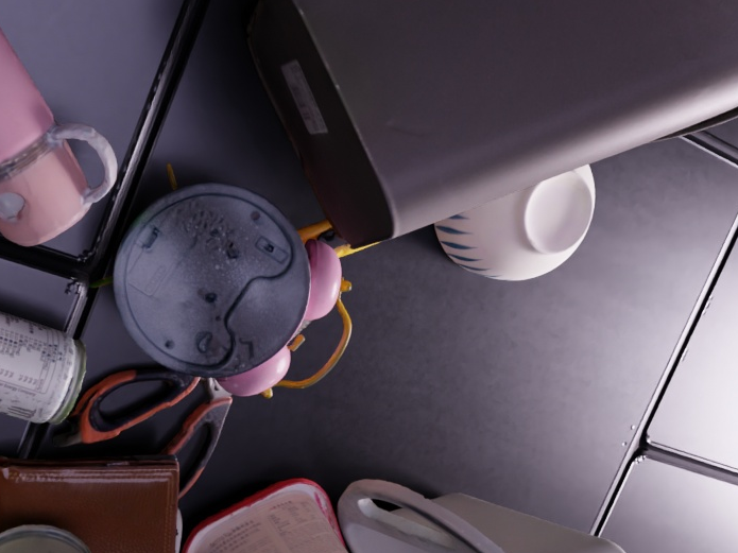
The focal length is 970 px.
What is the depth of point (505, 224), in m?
0.65
